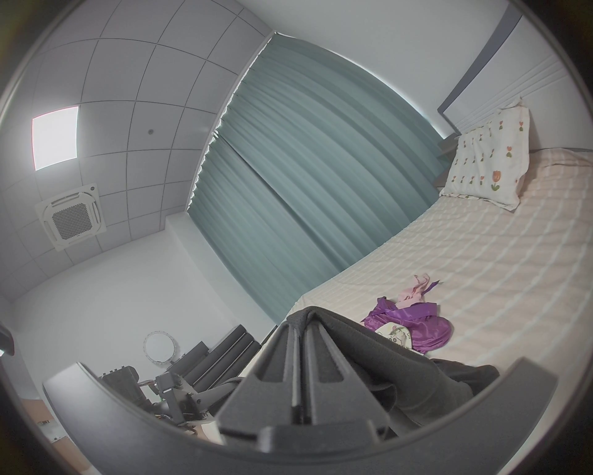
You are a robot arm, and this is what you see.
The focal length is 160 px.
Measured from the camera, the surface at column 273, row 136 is 159.7 cm away.
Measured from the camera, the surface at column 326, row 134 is 136.3 cm away.
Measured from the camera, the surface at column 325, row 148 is 141.0 cm away.
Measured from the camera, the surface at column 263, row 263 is 226.8 cm away.
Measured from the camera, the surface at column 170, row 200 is 235.0 cm away.
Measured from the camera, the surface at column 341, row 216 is 156.2 cm away.
